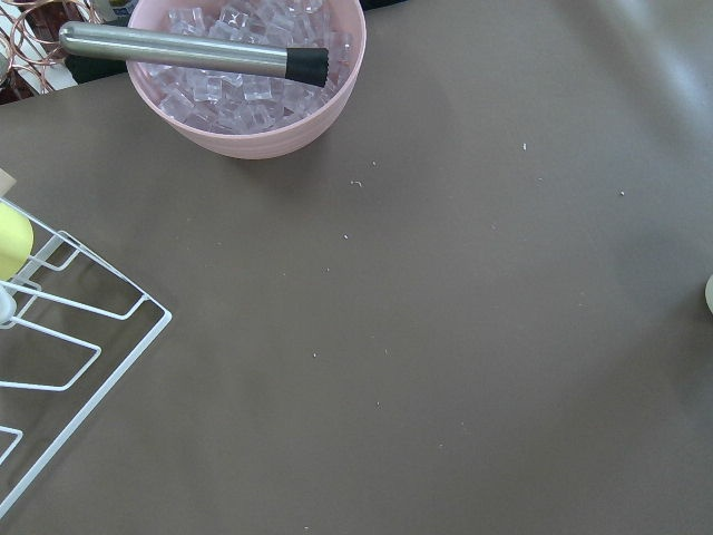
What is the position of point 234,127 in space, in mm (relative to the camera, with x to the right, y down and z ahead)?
(-106, -123, 448)

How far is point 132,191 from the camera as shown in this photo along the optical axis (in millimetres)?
489

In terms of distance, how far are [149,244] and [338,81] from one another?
0.734ft

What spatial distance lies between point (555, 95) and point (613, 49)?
88 millimetres

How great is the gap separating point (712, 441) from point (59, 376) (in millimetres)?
542

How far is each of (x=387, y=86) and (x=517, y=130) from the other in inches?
5.39

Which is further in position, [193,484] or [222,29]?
[222,29]

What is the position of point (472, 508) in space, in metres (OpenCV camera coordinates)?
(0.090, 0.186, 0.404)

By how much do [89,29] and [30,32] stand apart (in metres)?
0.251

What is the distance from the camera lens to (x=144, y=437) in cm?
42.1

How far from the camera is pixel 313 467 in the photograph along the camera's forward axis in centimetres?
41.3

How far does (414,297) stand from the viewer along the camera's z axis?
456mm

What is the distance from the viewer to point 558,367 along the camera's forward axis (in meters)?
0.437

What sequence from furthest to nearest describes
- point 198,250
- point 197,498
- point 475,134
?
point 475,134
point 198,250
point 197,498

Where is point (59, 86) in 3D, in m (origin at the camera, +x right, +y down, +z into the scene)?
(-0.319, -0.198, 0.554)

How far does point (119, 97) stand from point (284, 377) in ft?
1.079

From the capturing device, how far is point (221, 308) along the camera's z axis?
45.4cm

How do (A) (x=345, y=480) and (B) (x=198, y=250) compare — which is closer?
(A) (x=345, y=480)

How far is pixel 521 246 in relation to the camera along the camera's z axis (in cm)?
47.0

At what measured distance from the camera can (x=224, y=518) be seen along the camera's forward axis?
40.2cm

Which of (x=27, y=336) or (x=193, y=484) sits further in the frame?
(x=27, y=336)

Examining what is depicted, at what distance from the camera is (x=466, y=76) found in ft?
1.727

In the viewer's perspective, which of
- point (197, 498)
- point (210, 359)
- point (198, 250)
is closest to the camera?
point (197, 498)
